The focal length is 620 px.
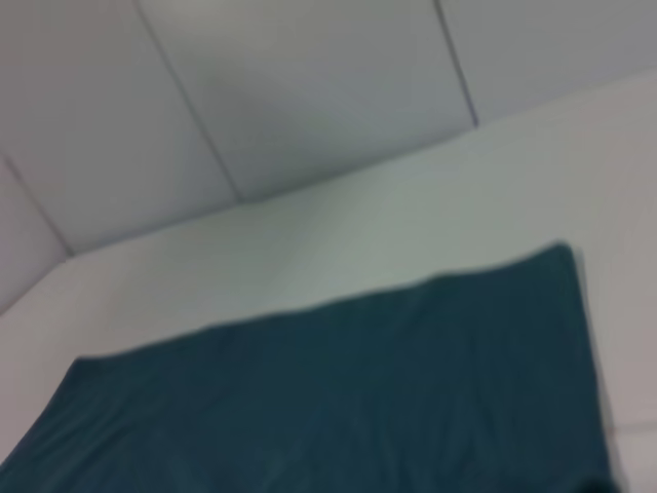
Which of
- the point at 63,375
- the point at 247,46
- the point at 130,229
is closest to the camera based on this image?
the point at 63,375

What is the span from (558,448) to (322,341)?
0.24 meters

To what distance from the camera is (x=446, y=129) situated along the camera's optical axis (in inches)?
33.96

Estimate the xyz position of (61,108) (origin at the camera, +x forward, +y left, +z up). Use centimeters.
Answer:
(99.5, 43.3, 22.4)

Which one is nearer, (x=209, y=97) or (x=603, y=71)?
(x=603, y=71)

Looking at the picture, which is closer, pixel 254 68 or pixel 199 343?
pixel 199 343

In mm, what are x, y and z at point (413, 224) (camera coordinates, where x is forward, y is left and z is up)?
(678, -86, 27)

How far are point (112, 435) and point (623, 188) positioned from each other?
502mm

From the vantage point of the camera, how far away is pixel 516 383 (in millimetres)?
396

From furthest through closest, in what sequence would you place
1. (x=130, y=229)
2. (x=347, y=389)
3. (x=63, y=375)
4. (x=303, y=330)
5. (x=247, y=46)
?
(x=130, y=229), (x=247, y=46), (x=63, y=375), (x=303, y=330), (x=347, y=389)

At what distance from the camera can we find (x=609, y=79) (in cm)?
80.0

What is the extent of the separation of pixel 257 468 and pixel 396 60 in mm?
586

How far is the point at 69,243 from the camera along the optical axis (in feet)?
3.77

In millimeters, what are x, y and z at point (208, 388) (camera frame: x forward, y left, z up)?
(545, 109, -121)

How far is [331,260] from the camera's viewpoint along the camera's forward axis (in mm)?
680

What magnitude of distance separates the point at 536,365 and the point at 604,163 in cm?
30.2

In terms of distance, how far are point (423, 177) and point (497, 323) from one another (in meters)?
0.37

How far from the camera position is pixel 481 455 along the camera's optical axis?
1.171 ft

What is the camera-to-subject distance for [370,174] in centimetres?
88.9

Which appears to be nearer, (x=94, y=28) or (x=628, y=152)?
(x=628, y=152)

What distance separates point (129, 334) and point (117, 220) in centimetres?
41.3

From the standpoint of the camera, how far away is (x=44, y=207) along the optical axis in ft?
3.66

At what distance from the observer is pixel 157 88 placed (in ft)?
3.07
